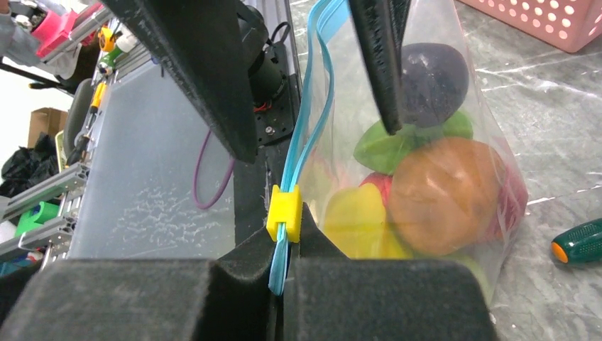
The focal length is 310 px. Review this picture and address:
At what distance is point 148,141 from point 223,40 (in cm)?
55.9

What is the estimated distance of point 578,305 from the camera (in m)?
0.233

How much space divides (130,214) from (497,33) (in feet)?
1.979

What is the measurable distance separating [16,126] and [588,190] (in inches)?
116.82

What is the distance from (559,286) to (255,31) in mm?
395

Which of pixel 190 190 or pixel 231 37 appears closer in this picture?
pixel 231 37

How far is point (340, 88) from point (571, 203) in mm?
285

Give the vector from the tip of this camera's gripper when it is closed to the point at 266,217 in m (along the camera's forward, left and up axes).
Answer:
(0.243, 0.045, -0.043)

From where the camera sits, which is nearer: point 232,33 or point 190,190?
point 232,33

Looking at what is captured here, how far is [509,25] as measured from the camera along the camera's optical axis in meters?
0.356

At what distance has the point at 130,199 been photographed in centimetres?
54.7

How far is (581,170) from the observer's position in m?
0.267

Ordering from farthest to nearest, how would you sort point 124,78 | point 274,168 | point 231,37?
point 124,78, point 274,168, point 231,37

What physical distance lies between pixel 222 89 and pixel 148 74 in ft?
2.383

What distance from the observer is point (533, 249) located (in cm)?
26.0

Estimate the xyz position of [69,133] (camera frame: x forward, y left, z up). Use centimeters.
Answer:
(79.5, 61.9, 9.2)

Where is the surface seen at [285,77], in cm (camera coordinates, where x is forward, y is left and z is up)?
(47.5, 3.3, 14.1)

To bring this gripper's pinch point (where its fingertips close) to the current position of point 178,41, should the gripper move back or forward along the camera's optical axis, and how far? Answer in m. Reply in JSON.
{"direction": "back", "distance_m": 0.059}

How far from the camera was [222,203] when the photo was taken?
439 millimetres

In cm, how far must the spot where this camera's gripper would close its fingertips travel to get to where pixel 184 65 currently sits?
8.1

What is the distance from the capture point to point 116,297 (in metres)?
0.031

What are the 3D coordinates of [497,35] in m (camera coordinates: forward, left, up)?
(0.357, -0.225, 0.157)

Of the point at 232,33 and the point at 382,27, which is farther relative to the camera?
the point at 232,33

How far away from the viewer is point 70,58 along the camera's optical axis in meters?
1.125

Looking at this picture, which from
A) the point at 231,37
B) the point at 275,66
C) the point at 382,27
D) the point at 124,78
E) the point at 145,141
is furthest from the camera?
the point at 124,78

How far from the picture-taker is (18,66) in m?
1.299

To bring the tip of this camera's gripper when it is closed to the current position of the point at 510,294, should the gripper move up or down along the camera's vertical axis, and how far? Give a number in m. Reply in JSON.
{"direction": "down", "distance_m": 0.086}
